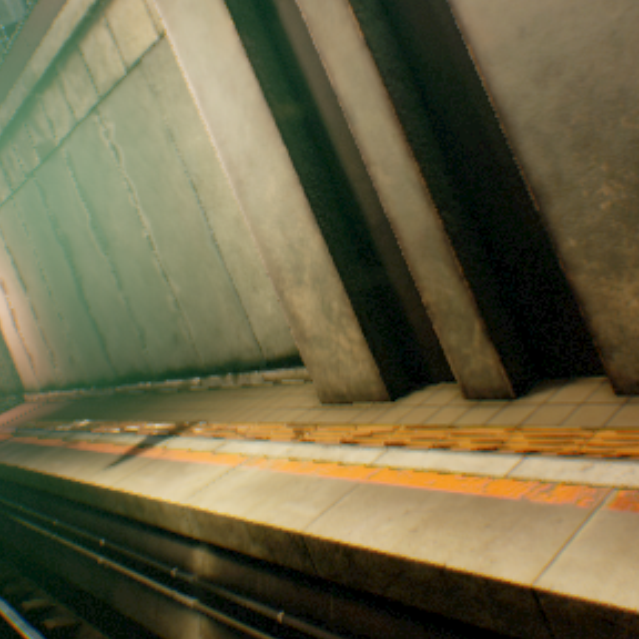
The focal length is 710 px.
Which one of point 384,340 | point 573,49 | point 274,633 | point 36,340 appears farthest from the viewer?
point 36,340

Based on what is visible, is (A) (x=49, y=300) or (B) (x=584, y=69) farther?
(A) (x=49, y=300)

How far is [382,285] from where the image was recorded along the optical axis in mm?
7002

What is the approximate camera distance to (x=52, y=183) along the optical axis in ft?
45.8

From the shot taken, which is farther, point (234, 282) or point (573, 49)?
point (234, 282)

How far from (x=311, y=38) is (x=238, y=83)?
93 cm

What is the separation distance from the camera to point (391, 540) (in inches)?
182

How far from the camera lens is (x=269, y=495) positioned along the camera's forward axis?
6.16 meters

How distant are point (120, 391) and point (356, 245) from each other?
9385 millimetres

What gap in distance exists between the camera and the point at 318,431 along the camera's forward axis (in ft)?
23.4

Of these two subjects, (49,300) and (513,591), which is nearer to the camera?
(513,591)

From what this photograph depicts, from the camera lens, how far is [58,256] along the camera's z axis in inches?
604

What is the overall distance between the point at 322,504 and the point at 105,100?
7.95 meters

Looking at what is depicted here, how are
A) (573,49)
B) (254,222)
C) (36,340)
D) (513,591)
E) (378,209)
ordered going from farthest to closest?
(36,340), (254,222), (378,209), (573,49), (513,591)

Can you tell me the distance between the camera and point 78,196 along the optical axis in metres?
13.2

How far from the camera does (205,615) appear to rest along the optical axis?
690 centimetres

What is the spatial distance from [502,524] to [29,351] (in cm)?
1806

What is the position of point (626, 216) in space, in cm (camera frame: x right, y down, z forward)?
(193, -67, 440)

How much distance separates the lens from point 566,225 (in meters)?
4.75

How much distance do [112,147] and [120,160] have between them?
0.32 metres

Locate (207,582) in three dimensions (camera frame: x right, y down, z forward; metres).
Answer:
(-0.97, 2.19, 6.74)

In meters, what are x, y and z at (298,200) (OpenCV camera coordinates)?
(-0.20, -1.19, 6.83)

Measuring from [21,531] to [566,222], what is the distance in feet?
35.7
